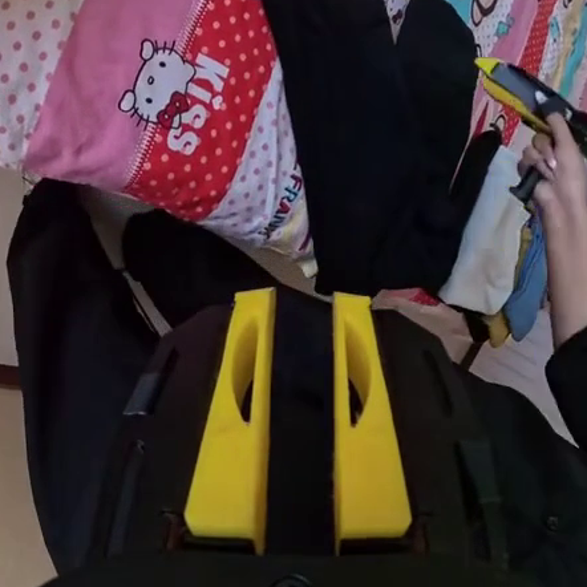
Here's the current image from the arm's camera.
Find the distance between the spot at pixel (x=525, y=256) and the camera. about 32.1 in
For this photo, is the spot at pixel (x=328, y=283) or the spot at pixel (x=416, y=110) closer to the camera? the spot at pixel (x=416, y=110)
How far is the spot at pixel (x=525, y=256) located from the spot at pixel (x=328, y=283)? about 22.7 in
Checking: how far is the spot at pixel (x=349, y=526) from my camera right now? about 2.3 in
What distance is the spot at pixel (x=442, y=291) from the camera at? about 28.2 in
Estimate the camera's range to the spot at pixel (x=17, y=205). about 28.4 in
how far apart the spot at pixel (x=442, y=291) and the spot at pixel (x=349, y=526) about 28.3 in
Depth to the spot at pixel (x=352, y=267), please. about 21.6 in
